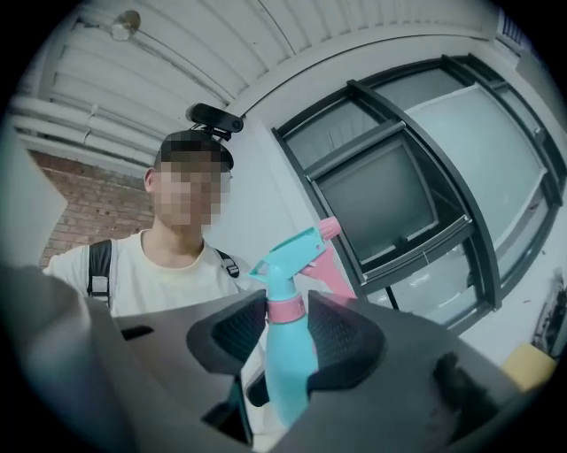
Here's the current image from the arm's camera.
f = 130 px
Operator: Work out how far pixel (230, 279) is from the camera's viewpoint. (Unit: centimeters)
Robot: Its depth is about 31.1 cm.
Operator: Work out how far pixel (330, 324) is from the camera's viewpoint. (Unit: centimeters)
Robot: Its depth is about 7.7 cm.
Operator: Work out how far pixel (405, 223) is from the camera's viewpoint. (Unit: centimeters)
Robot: Its depth is about 83.4 cm.
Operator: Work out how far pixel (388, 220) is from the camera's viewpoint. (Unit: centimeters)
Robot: Its depth is about 88.1 cm.
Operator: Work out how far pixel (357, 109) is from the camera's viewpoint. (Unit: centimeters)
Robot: Its depth is about 97.2 cm.
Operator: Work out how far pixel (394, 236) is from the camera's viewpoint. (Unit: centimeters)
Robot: Its depth is about 87.3 cm.
